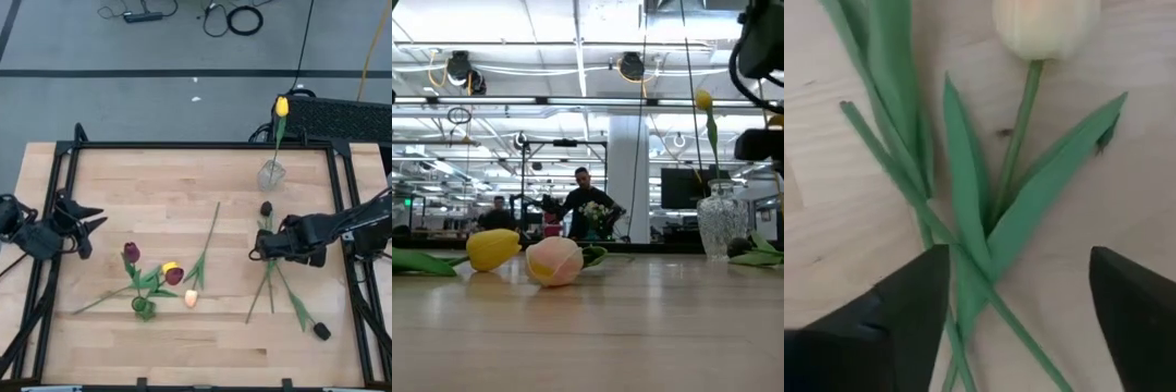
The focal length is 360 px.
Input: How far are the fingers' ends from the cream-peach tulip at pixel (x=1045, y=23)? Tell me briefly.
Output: Measured from the fingertips, the cream-peach tulip at pixel (x=1045, y=23) is 2.8 inches away.
